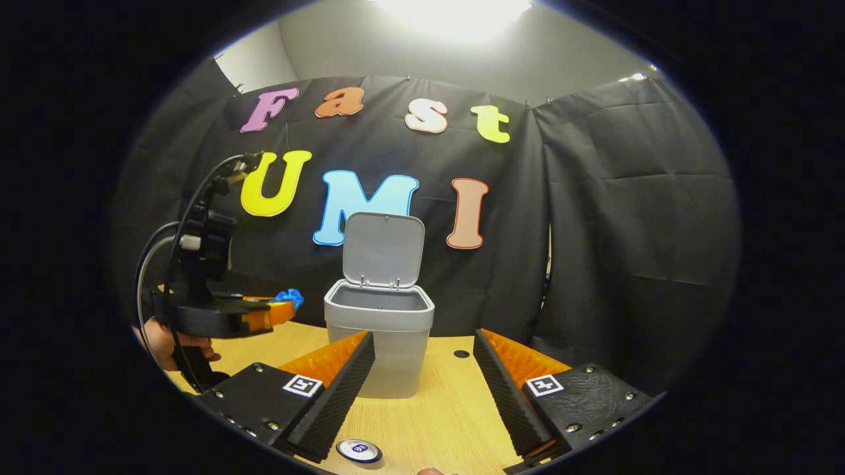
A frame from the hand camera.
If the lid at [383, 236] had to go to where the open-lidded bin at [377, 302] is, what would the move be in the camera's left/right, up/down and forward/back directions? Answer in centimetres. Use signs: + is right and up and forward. (-2.5, -19.2, 2.7)
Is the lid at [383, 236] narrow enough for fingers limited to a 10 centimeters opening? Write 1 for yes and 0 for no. 0
